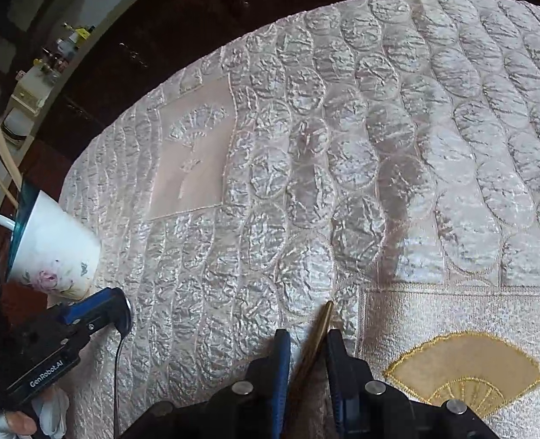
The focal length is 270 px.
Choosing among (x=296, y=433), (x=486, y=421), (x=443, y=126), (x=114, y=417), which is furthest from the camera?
(x=114, y=417)

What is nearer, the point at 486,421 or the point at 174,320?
the point at 486,421

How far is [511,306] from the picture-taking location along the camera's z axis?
74mm

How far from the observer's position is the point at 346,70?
17.4 centimetres

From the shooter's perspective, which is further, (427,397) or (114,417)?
(114,417)

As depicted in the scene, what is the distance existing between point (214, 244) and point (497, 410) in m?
0.19

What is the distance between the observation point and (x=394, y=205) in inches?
4.93

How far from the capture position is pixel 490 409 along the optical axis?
5.9 cm

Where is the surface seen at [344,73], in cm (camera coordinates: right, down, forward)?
(5.1, -11.3, 17.5)

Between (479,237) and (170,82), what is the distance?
31.3 centimetres

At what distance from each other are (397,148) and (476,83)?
0.08m

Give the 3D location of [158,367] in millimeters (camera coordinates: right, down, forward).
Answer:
(-84, 101, 158)

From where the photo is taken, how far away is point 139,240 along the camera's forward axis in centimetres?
23.4

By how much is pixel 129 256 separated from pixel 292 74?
218 millimetres

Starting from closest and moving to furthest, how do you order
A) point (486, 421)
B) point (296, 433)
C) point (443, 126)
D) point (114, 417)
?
point (486, 421)
point (296, 433)
point (443, 126)
point (114, 417)

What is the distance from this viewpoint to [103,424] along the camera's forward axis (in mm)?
163

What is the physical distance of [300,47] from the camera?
0.617 ft

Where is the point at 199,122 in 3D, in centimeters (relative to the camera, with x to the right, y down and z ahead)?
(-7.1, -9.7, 24.6)

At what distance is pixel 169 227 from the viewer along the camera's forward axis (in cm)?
21.4

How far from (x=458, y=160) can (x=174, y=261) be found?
0.20 metres

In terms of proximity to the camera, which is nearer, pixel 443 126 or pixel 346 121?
pixel 443 126

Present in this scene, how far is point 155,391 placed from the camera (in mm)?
150
